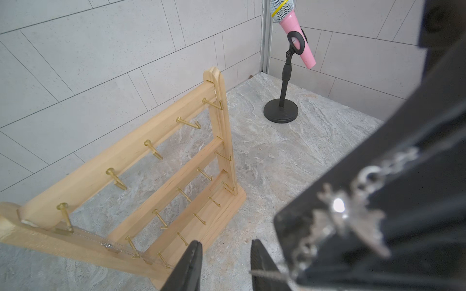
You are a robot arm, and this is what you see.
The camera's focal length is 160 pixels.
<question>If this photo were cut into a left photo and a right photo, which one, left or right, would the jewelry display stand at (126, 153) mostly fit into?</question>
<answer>left</answer>
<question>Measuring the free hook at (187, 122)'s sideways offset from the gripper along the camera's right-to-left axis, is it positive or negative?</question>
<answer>positive</answer>
